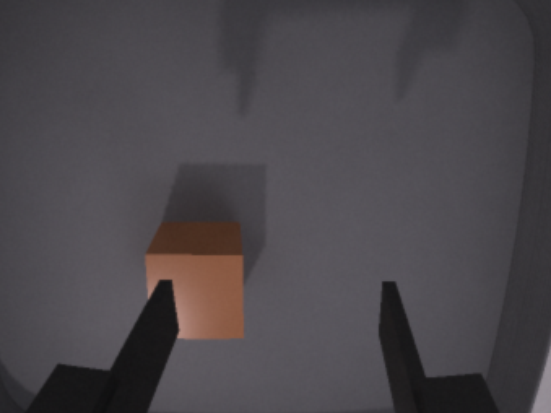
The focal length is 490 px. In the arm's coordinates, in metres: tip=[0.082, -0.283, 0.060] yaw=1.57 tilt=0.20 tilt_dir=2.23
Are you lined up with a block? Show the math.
Block: pixel (200, 275)
Spot straight below the gripper: (256, 218)
Gap right in the picture: about -0.026 m
Gap up in the picture: about -0.010 m
Picture right, in the arm's axes = (cos(yaw), sin(yaw)) = (cos(1.57), sin(1.57)) = (0.001, 1.000)
Picture up, in the arm's axes = (-sin(yaw), cos(yaw)) = (-1.000, 0.001)
Move = gap right * picture right + gap up * picture up = -0.026 * (0.001, 1.000) + (-0.010) * (-1.000, 0.001) = (0.010, -0.026) m
Target = tip + move = (0.082, -0.283) + (0.010, -0.026) = (0.092, -0.309) m
Length of the move = sqrt(0.010^2 + (-0.026)^2) = 0.028 m
Lined up (within 0.02 m)? 0.028 >= 0.02, so no
